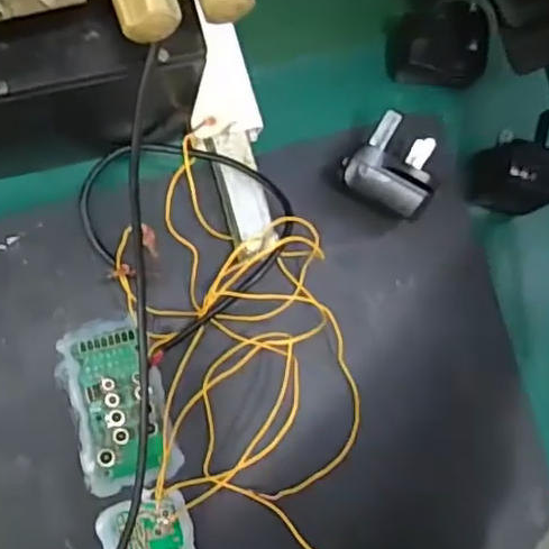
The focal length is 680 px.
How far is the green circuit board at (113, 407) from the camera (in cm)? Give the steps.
Edge pixels: (104, 320), (148, 485)
Actual size ≈ 9.3 cm
Size in the image = √((148 − 104)² + (485 − 320)²) = 171 px
Distance = focal length × actual size / size in the image = 680 × 9.3 / 171 = 37.0 cm
